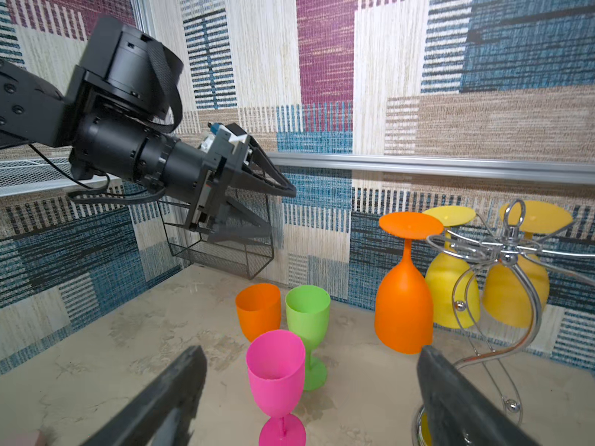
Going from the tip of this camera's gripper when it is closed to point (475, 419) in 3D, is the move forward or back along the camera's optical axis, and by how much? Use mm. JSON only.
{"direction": "back", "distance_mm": 33}

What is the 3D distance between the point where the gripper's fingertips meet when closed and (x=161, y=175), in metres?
0.23

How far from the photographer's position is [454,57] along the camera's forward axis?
454 millimetres

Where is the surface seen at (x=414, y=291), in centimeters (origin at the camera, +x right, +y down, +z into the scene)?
(15.6, 8.5, 32.8)

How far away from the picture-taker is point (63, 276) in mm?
694

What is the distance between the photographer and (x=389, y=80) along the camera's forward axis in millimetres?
517

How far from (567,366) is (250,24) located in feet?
3.29

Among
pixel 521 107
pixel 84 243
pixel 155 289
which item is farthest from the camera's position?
pixel 155 289

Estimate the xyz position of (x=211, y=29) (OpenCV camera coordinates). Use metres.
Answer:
(-0.224, -0.477, 0.671)

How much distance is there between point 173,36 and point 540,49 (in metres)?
0.87

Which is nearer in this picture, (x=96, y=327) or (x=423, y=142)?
(x=423, y=142)

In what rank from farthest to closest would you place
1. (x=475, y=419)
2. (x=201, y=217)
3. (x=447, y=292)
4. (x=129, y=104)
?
(x=447, y=292)
(x=201, y=217)
(x=129, y=104)
(x=475, y=419)

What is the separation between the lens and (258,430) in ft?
1.41

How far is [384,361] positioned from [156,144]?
556mm

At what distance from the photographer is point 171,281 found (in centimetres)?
86.6

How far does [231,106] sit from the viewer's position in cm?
72.0

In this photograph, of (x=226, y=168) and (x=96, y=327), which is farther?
(x=96, y=327)

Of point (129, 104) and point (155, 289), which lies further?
point (155, 289)

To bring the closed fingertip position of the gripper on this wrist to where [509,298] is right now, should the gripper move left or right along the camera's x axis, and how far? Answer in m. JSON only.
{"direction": "right", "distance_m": 0.321}

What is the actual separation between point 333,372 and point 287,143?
0.52 m

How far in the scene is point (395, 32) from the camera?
0.48 m

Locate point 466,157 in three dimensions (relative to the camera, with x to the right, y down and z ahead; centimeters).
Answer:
(35.1, -12.7, 49.9)

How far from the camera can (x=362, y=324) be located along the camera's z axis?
641 mm

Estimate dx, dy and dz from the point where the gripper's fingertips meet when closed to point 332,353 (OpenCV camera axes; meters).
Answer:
(0.074, 0.223, 0.466)

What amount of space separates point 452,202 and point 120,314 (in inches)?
35.35

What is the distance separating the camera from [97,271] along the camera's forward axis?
76.1cm

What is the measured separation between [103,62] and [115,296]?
782 millimetres
